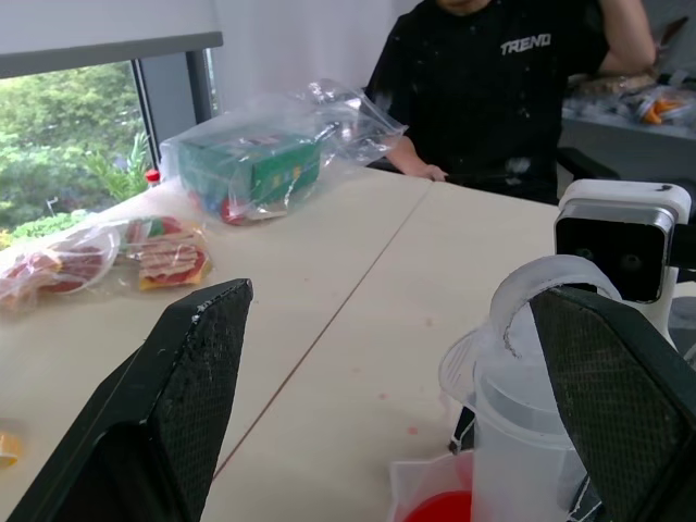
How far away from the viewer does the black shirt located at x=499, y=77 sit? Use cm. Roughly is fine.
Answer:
I'd estimate 91 cm.
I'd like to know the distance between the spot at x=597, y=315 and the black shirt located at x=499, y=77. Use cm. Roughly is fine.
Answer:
It comes to 97 cm.
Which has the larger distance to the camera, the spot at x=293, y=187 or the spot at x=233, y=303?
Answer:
The spot at x=293, y=187 is deeper.
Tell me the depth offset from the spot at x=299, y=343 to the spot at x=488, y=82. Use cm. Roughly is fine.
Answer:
Around 51 cm, I think.
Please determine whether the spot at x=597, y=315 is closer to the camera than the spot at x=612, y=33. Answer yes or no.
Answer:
yes
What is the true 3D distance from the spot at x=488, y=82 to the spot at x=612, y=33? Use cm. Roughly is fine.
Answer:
Approximately 26 cm.
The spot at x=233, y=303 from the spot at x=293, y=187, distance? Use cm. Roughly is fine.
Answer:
Around 57 cm, point to point.
